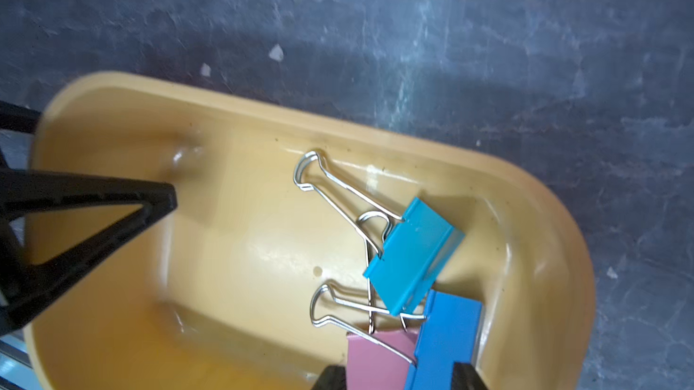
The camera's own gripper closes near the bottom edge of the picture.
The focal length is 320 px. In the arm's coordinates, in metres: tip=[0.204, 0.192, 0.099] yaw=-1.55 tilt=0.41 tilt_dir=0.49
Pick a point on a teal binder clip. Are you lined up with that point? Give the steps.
Teal binder clip: at (413, 254)
Where the gripper would land: (423, 292)
Error right in the picture ≈ -0.006 m
Error up in the picture ≈ 0.020 m
Picture right, in the arm's axes = (cos(yaw), sin(yaw)) = (cos(-1.55), sin(-1.55)) = (0.021, -1.000)
Picture up, in the arm's axes = (-sin(yaw), cos(yaw)) = (1.000, 0.021)
Move = error right × picture right + error up × picture up = -0.006 × (0.021, -1.000) + 0.020 × (1.000, 0.021) = (0.020, 0.006) m
Goal = tip + move = (0.204, 0.192) + (0.020, 0.006) = (0.224, 0.198) m
Length of the move = √(0.020² + 0.006²) = 0.021 m
Lined up (within 0.02 m)? 0.021 ≥ 0.02, so no
